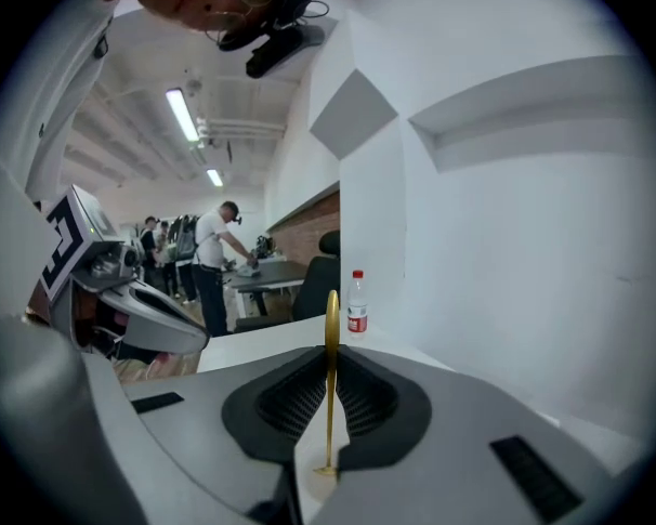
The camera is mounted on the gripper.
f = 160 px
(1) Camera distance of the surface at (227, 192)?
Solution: ~4478 mm
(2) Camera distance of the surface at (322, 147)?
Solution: ~1099 mm
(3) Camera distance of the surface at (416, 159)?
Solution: ~431 mm
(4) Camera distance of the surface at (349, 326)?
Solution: ~492 mm
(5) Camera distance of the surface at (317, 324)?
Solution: ~606 mm
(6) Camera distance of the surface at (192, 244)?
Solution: ~1303 mm
